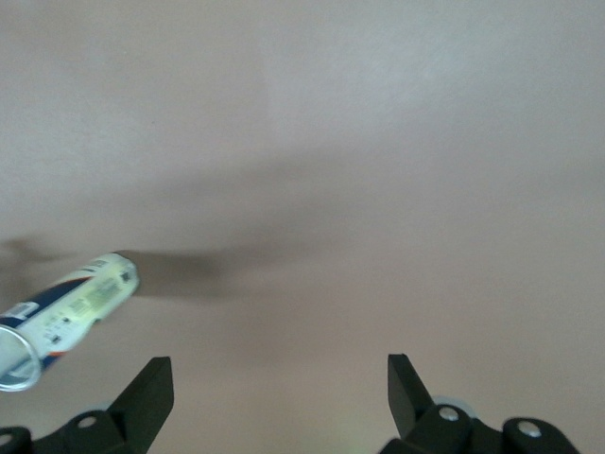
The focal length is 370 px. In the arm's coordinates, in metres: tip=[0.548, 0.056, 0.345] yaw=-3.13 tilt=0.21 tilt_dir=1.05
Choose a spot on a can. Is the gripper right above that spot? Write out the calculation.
Can: at (43, 326)
Spot straight below the gripper: (321, 198)
Offset right in the picture ≈ -0.277 m
Offset up in the picture ≈ -0.100 m
Picture right, in the arm's axes = (cos(yaw), sin(yaw)) = (cos(-3.13), sin(-3.13)) = (-1.000, -0.012)
Picture up, in the arm's axes = (-sin(yaw), cos(yaw)) = (0.012, -1.000)
Move = offset right × picture right + offset up × picture up = -0.277 × (-1.000, -0.012) + (-0.100) × (0.012, -1.000) = (0.276, 0.103) m
New position = tip + move = (0.548, 0.056) + (0.276, 0.103) = (0.824, 0.159) m
Length of the move = √(0.276² + 0.103²) = 0.295 m
Lined up (within 0.02 m)? 0.295 ≥ 0.02, so no
